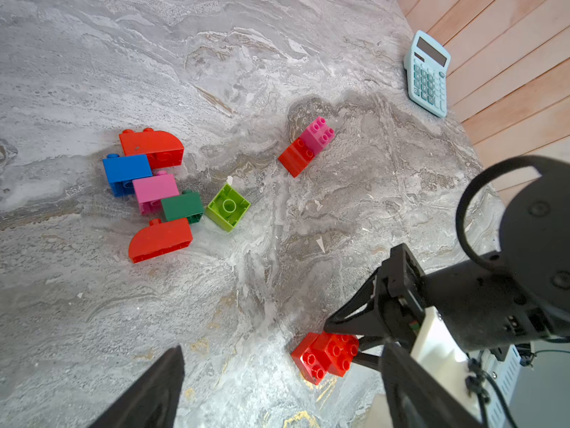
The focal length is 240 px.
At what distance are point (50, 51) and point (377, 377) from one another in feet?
1.506

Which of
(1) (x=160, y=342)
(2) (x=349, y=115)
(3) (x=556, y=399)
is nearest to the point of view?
(1) (x=160, y=342)

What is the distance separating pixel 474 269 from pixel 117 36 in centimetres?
38.6

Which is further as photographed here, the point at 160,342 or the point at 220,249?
the point at 220,249

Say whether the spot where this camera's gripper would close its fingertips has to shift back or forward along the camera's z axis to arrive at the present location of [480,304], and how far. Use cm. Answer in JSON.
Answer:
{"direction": "forward", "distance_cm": 6.8}

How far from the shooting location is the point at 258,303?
0.241 metres

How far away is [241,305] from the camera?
9.15 inches

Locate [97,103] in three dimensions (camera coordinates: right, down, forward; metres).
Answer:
(-0.176, -0.097, 0.226)

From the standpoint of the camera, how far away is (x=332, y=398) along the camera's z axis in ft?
0.814

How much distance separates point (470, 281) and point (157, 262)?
9.81 inches

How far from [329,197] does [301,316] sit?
0.148m

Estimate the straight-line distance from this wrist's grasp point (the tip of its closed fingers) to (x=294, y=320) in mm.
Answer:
168

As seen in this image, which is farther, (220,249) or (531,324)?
(220,249)

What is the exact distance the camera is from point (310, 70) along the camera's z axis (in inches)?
15.07

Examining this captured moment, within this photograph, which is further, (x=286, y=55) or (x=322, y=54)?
(x=322, y=54)

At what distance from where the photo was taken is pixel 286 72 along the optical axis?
0.356 m

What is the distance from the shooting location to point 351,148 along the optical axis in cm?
37.5

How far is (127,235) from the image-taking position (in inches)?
8.10

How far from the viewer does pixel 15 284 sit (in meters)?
0.166

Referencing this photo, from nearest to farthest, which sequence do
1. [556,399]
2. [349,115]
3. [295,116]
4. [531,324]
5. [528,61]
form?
[531,324]
[295,116]
[349,115]
[556,399]
[528,61]

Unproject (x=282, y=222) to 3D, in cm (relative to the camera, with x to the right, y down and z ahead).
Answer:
(-0.3, 1.0, 28.1)

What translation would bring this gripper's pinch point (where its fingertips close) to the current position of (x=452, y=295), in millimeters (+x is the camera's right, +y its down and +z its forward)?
(124, 3, 81)

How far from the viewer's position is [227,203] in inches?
9.36

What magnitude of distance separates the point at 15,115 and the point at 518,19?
0.833 m

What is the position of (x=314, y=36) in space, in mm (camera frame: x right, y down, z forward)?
(49, -278, 410)

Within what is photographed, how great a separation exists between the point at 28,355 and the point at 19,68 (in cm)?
21.8

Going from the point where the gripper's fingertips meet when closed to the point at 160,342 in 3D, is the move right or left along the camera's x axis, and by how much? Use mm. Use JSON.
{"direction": "left", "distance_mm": 102}
